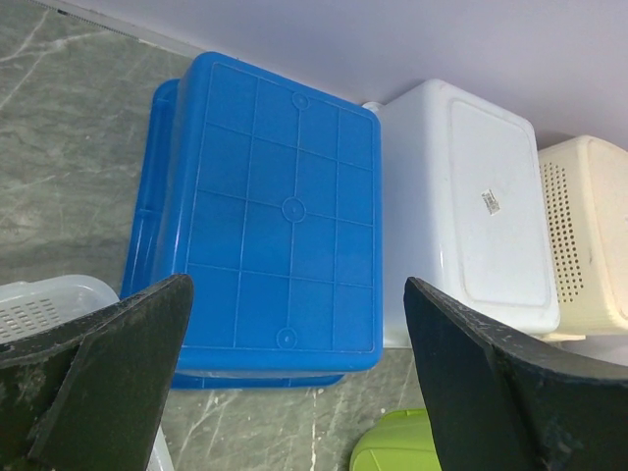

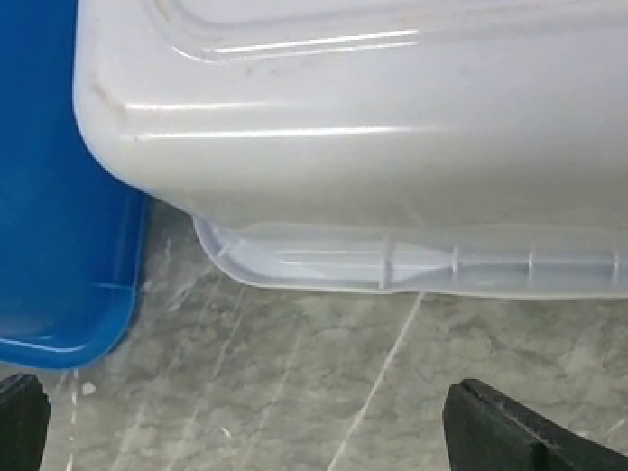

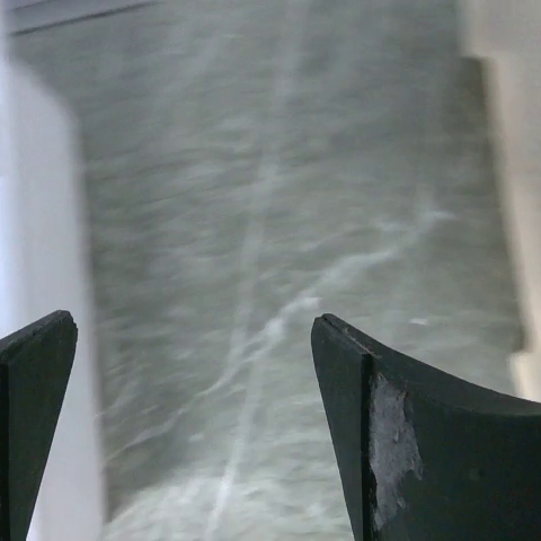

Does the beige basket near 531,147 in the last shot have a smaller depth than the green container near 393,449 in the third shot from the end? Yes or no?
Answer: Yes
